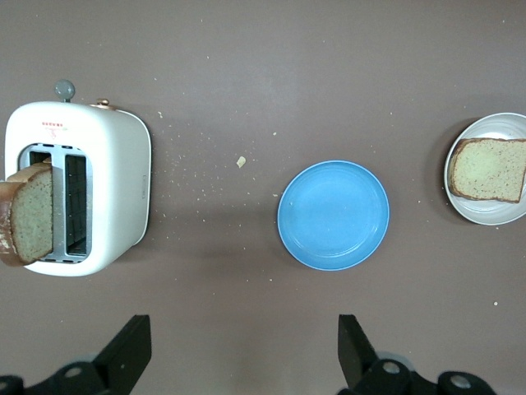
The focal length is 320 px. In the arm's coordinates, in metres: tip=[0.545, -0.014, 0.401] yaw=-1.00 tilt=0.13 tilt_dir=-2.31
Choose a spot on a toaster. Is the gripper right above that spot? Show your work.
Toaster: pixel (97, 144)
Where the gripper would land: (252, 187)
Offset right in the image ~ -0.184 m
Offset up in the image ~ 0.085 m
Image right, in the arm's axes = (cos(yaw), sin(yaw)) = (cos(-1.00), sin(-1.00)) = (0.540, -0.841)
Image up, in the arm's axes = (-sin(yaw), cos(yaw)) = (0.841, 0.540)
Move = offset right * image right + offset up * image up = -0.184 * (0.540, -0.841) + 0.085 * (0.841, 0.540) = (-0.028, 0.201) m
Target = tip + move = (0.545, -0.014) + (-0.028, 0.201) = (0.517, 0.187) m
Length of the move = sqrt((-0.028)**2 + 0.201**2) = 0.203 m
Lined up (within 0.02 m)? 0.203 >= 0.02, so no
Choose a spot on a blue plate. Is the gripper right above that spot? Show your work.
Blue plate: pixel (333, 211)
Where the gripper would land: (252, 187)
Offset right in the image ~ 0.145 m
Offset up in the image ~ -0.046 m
Image right, in the arm's axes = (cos(yaw), sin(yaw)) = (cos(-1.00), sin(-1.00)) = (0.540, -0.841)
Image up, in the arm's axes = (-sin(yaw), cos(yaw)) = (0.841, 0.540)
Move = offset right * image right + offset up * image up = 0.145 * (0.540, -0.841) + (-0.046) * (0.841, 0.540) = (0.040, -0.147) m
Target = tip + move = (0.545, -0.014) + (0.040, -0.147) = (0.585, -0.161) m
Length of the move = sqrt(0.040**2 + (-0.147)**2) = 0.152 m
Lined up (within 0.02 m)? 0.152 >= 0.02, so no
